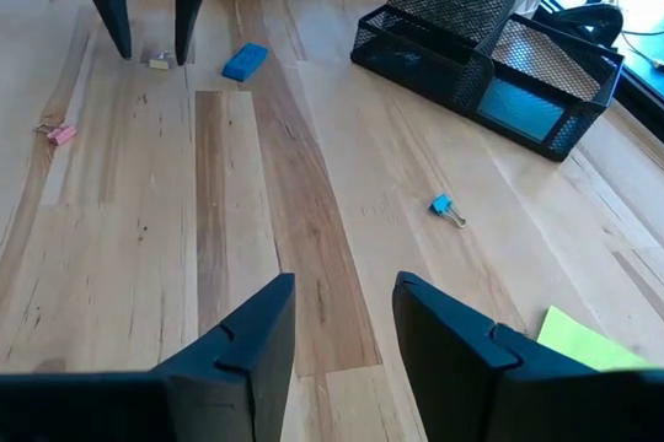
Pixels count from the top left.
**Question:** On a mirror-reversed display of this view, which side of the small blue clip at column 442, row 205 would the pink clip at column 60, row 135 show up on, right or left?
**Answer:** right

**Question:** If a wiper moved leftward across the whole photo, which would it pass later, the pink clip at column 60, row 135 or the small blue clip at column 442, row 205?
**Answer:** the pink clip

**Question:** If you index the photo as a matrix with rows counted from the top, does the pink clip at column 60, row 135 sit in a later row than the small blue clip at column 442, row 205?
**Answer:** no

